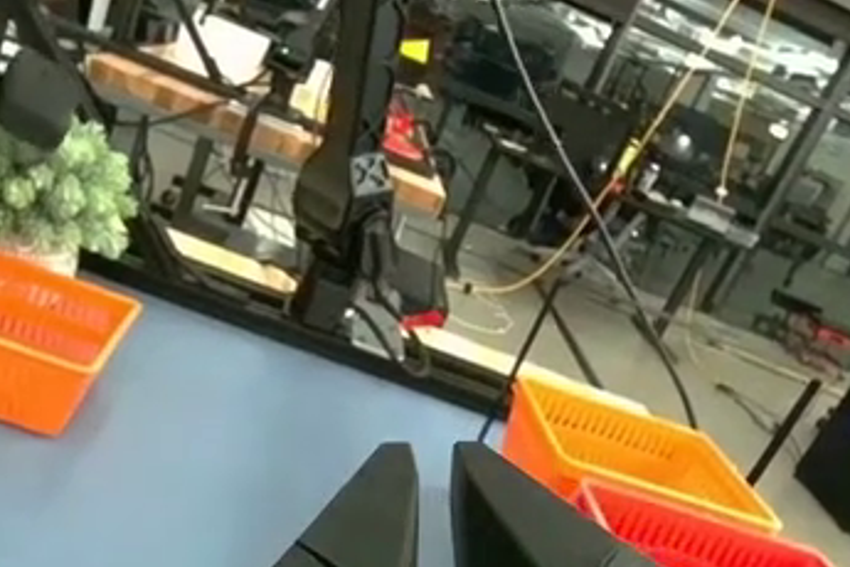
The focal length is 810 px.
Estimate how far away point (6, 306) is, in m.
0.52
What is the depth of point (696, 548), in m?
0.43
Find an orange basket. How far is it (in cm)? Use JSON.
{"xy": [671, 454], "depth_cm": 56.3}
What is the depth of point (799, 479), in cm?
334.4
